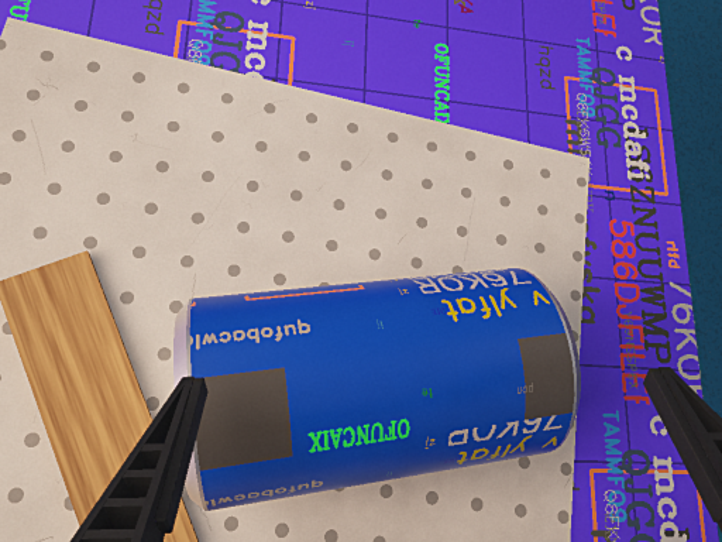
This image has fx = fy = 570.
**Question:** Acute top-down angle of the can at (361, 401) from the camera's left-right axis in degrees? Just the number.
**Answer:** 8

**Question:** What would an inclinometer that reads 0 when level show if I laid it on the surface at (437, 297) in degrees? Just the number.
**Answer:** 42

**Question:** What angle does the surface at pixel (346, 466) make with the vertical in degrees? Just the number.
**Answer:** 41

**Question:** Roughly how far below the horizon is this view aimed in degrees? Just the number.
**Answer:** 73

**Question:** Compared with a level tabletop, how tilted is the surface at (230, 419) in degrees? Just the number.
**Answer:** 11

